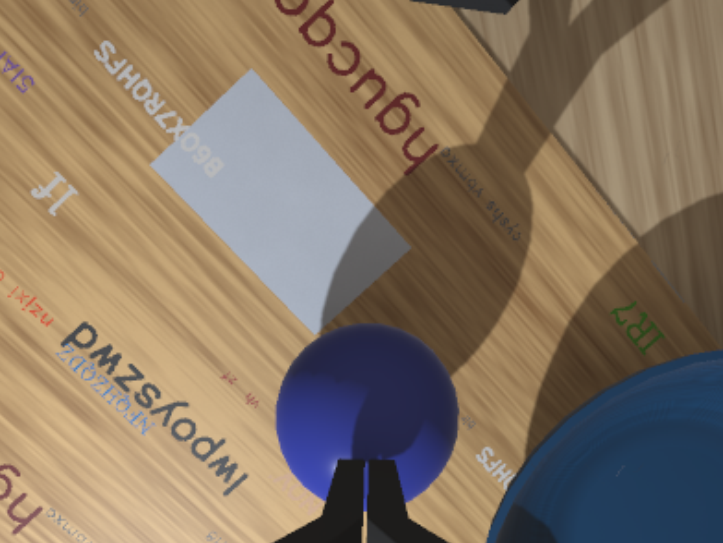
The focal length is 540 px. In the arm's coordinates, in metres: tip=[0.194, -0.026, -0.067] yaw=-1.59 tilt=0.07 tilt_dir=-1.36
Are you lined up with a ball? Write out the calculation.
Ball: at (367, 407)
Where the gripper would land: (365, 466)
Gap right in the picture ≈ 0.001 m
Gap up in the picture ≈ 0.015 m
Picture right, in the arm's axes = (cos(yaw), sin(yaw)) = (cos(-1.59), sin(-1.59)) = (-0.019, -1.000)
Picture up, in the arm's axes = (-sin(yaw), cos(yaw)) = (1.000, -0.019)
Move = gap right × picture right + gap up × picture up = 0.001 × (-0.019, -1.000) + 0.015 × (1.000, -0.019) = (0.015, -0.001) m
Goal = tip + move = (0.194, -0.026) + (0.015, -0.001) = (0.209, -0.027) m
Distance to move = √(0.015² + (-0.001)²) = 0.015 m
Lined up (within 0.02 m)? 0.015 < 0.02, so yes
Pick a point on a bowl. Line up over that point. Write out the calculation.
Bowl: at (698, 494)
Where the gripper would land: (365, 466)
Gap right in the picture ≈ 0.133 m
Gap up in the picture ≈ -0.040 m
Picture right, in the arm's axes = (cos(yaw), sin(yaw)) = (cos(-1.59), sin(-1.59)) = (-0.019, -1.000)
Picture up, in the arm's axes = (-sin(yaw), cos(yaw)) = (1.000, -0.019)
Move = gap right × picture right + gap up × picture up = 0.133 × (-0.019, -1.000) + (-0.040) × (1.000, -0.019) = (-0.043, -0.132) m
Goal = tip + move = (0.194, -0.026) + (-0.043, -0.132) = (0.151, -0.158) m
Distance to move = √((-0.043)² + (-0.132)²) = 0.139 m
Already lined up (within 0.02 m)? 0.139 ≥ 0.02, so no
